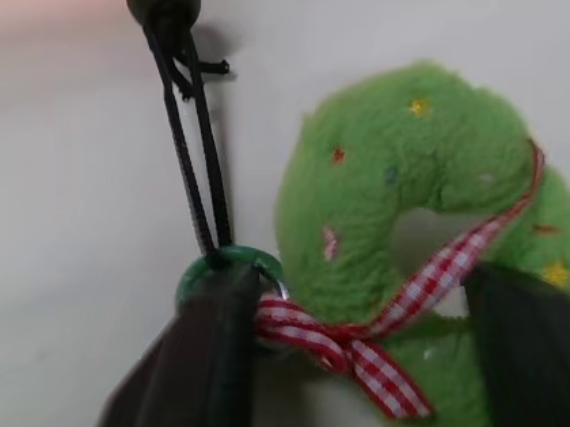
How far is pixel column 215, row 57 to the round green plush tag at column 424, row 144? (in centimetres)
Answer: 6 centimetres
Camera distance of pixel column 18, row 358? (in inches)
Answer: 4 inches
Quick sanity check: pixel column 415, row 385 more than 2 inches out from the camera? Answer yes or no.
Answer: yes
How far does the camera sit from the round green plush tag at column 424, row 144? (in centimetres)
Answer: 9 centimetres
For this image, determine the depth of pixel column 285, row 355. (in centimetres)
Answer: 9 centimetres
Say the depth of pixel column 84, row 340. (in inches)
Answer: 4 inches
